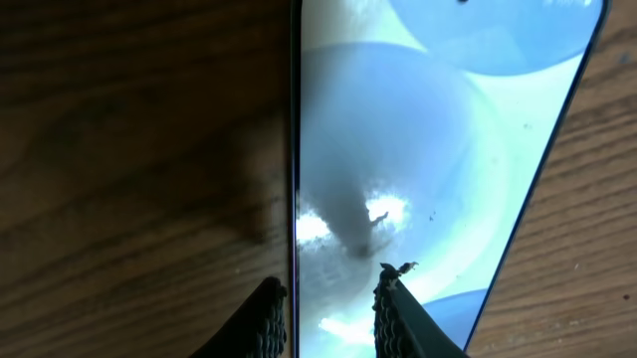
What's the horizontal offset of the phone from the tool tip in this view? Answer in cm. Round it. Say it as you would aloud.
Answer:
Right: three centimetres
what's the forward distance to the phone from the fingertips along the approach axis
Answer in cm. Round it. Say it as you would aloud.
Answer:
Two centimetres
